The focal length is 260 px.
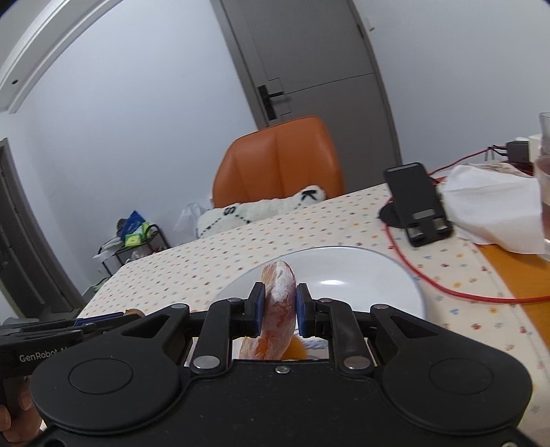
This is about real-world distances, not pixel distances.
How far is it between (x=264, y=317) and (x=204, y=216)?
0.799m

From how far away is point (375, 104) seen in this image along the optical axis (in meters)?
1.459

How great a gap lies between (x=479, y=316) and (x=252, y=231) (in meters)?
0.402

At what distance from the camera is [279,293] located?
0.412 feet

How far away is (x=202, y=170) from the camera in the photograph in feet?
5.524

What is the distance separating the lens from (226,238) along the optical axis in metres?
0.502

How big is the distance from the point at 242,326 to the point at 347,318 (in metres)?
0.040

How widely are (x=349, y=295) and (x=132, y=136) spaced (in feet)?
6.283

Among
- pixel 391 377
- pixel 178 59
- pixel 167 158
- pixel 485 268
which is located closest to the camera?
pixel 391 377

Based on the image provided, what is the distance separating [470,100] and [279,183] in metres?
0.784

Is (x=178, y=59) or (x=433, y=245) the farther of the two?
(x=178, y=59)

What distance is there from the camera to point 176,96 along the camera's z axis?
145.6 centimetres

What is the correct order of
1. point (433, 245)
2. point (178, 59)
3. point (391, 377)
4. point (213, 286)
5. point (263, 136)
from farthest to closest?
point (178, 59) → point (263, 136) → point (213, 286) → point (433, 245) → point (391, 377)

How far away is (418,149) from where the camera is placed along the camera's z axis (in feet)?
4.196

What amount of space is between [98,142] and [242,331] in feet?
7.166

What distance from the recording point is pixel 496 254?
208 mm

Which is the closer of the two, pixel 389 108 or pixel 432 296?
pixel 432 296

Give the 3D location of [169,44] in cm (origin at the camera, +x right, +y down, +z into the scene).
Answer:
(-76.5, -123.6, 128.8)

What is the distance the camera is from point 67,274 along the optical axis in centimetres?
195.9

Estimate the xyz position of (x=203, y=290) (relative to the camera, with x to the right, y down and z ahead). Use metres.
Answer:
(-0.116, 0.092, 0.355)

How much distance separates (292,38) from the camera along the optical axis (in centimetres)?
128.9

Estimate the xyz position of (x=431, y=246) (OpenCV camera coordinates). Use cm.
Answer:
(17.5, 2.3, 26.7)

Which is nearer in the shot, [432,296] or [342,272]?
[432,296]
